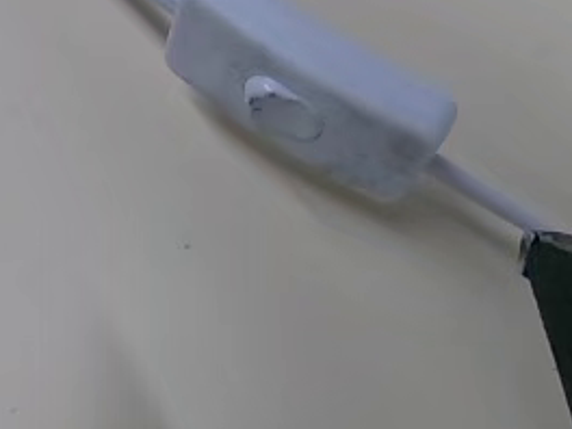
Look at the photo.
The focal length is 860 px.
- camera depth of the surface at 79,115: 18.9 centimetres
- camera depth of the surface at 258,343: 17.4 centimetres
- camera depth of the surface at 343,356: 17.3 centimetres
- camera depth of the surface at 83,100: 19.1 centimetres
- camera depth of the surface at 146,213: 18.2 centimetres
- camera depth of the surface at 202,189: 18.5 centimetres
